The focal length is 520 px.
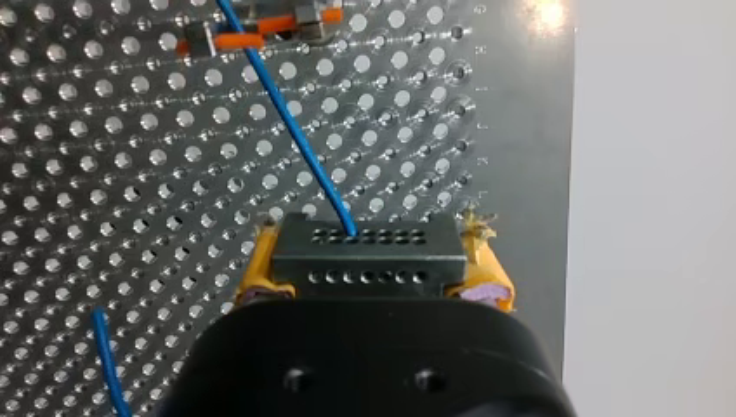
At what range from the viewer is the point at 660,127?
0.988ft

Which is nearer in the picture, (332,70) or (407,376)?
(407,376)

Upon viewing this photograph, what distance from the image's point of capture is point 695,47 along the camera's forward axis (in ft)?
0.942

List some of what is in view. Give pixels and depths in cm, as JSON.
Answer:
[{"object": "black rectangular connector", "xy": [365, 249], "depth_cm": 11.6}]

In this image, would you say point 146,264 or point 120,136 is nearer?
point 120,136

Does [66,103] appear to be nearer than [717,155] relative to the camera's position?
Yes

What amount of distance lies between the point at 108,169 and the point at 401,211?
0.561 ft

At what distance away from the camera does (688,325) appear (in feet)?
1.152

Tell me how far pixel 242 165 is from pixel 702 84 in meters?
0.265

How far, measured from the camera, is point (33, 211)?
308mm

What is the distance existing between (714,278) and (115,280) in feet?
1.254

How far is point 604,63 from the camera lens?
0.287m

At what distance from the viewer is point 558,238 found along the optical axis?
0.315 m

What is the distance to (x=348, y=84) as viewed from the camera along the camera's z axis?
285mm

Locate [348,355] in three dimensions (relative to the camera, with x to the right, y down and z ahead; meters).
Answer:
(-0.003, 0.020, 0.075)

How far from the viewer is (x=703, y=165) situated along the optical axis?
31.1 centimetres

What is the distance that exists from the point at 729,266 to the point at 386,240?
31.6 cm

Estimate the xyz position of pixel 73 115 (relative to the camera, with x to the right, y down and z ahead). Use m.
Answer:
(-0.162, -0.055, 0.289)
